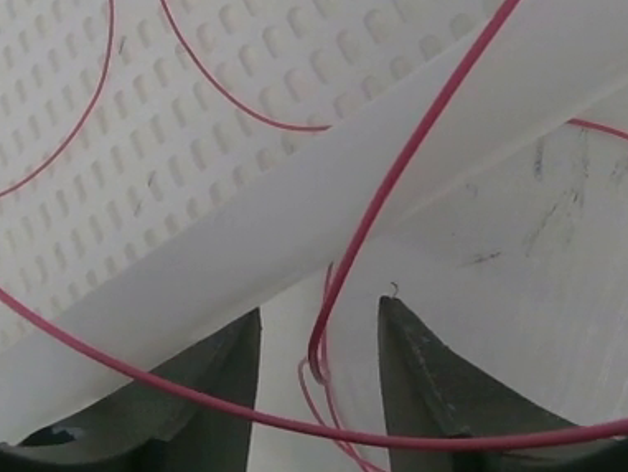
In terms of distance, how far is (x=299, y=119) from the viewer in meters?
0.188

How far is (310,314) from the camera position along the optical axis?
0.190 meters

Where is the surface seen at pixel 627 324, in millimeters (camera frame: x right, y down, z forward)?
(76, 21, 154)

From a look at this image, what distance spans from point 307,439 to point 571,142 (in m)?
0.109

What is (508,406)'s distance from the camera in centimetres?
8.4

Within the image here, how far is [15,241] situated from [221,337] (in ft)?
0.504

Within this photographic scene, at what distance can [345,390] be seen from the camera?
0.183 meters

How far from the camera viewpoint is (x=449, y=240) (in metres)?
0.173

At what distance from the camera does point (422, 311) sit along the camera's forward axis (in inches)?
6.90

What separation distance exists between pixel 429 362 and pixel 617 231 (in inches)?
3.19

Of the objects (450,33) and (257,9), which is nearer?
(450,33)

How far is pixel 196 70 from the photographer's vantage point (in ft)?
0.672

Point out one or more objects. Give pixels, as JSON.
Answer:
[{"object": "red wire", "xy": [460, 68]}]

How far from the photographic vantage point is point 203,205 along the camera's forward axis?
7.96 inches

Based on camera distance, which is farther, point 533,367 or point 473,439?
point 533,367

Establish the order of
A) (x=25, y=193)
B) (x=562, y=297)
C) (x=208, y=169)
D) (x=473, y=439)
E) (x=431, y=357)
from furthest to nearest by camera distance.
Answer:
1. (x=25, y=193)
2. (x=208, y=169)
3. (x=562, y=297)
4. (x=431, y=357)
5. (x=473, y=439)

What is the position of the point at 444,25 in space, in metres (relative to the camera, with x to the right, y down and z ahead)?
(0.035, -0.056, 0.171)

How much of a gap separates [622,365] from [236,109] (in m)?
0.128
